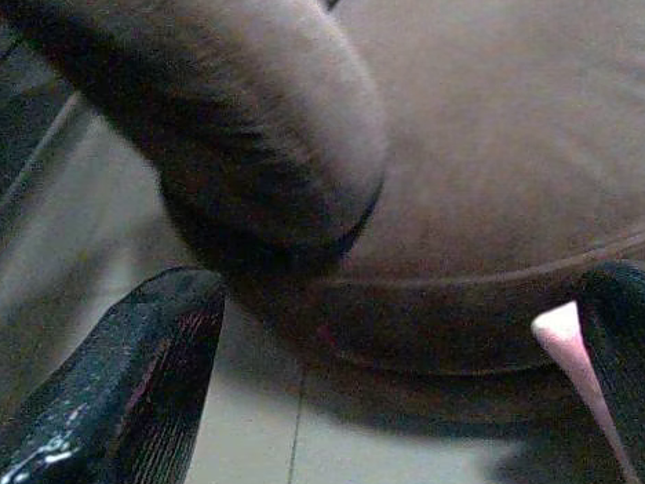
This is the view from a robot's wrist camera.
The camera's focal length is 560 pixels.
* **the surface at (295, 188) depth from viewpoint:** 39.0 centimetres
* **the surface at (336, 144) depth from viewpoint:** 37.2 centimetres
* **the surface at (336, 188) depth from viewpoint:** 39.7 centimetres
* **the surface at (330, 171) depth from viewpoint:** 38.1 centimetres
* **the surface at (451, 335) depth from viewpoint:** 46.8 centimetres
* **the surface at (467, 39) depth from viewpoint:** 49.9 centimetres
